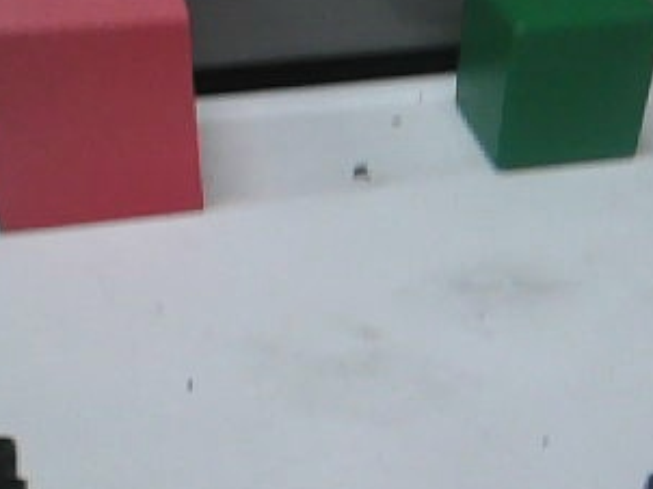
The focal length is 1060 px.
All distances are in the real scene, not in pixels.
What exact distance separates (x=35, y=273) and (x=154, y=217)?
0.040 meters

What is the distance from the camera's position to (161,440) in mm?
249

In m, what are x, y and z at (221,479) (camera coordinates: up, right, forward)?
(-0.053, -0.024, 0.240)

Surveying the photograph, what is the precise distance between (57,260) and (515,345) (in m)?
0.132

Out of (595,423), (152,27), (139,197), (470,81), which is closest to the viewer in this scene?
(595,423)

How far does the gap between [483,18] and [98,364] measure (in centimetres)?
16.6

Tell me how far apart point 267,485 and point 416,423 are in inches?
1.58

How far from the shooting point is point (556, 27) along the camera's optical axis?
1.046 ft

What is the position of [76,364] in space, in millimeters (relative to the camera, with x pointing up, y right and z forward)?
(-30, -63, 270)

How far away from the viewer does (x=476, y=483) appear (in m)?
0.239

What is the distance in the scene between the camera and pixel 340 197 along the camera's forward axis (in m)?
0.333

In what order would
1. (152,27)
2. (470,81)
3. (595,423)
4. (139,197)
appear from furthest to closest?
(470,81) > (139,197) > (152,27) > (595,423)

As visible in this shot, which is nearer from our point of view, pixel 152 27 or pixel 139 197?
pixel 152 27

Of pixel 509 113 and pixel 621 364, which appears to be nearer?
pixel 621 364

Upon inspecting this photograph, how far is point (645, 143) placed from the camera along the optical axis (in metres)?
0.361

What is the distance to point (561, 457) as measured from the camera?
245 millimetres

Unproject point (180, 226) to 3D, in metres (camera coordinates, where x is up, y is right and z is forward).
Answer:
(0.005, -0.044, 0.321)

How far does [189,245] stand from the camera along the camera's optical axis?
1.025 ft

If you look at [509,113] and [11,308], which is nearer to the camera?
[11,308]

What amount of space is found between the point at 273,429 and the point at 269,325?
0.038 m

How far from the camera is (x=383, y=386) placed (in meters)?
0.264

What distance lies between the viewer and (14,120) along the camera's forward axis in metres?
0.295

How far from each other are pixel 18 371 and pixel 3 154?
2.62 inches
